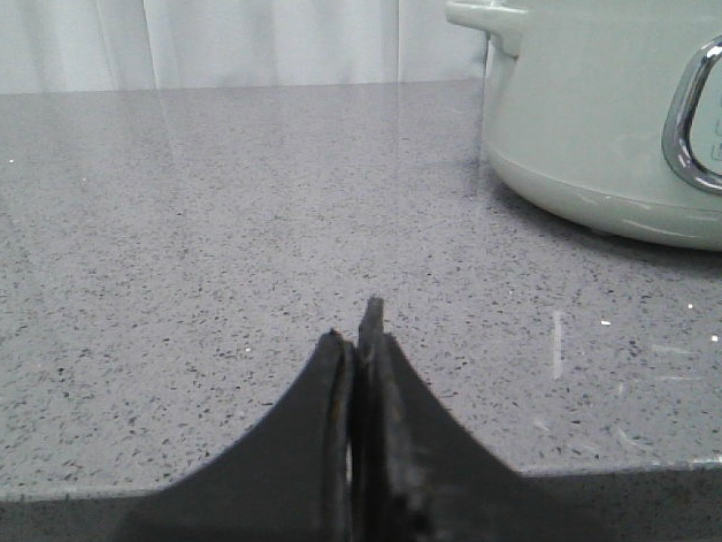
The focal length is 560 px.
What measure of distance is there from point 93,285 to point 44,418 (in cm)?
9.9

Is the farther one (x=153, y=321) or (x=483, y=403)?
(x=153, y=321)

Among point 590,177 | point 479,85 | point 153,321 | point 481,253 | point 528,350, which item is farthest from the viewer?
point 479,85

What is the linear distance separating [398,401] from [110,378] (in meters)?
0.181

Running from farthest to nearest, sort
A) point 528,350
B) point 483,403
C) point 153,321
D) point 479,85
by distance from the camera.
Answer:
point 479,85 → point 153,321 → point 528,350 → point 483,403

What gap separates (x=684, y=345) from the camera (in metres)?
0.237

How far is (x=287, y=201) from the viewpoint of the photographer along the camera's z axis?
392 mm

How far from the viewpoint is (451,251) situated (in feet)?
1.045

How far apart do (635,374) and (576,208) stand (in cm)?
11.5

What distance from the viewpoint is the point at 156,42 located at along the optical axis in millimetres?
709

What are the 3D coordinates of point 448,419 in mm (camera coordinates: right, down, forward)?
(13, 22, 85)

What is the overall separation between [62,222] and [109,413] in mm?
208

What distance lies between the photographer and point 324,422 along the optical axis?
8.3cm

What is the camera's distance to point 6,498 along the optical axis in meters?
0.184

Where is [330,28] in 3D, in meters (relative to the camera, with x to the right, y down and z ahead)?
(-0.039, -0.310, 0.711)

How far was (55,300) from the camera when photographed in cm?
28.8

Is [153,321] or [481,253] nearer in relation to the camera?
[153,321]

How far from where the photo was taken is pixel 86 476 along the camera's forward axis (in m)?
0.190

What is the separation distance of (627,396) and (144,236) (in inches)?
11.04

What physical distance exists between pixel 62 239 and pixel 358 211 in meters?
0.185

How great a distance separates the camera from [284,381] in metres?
0.226

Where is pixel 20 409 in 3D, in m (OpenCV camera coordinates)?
(-0.130, 0.052, 0.220)
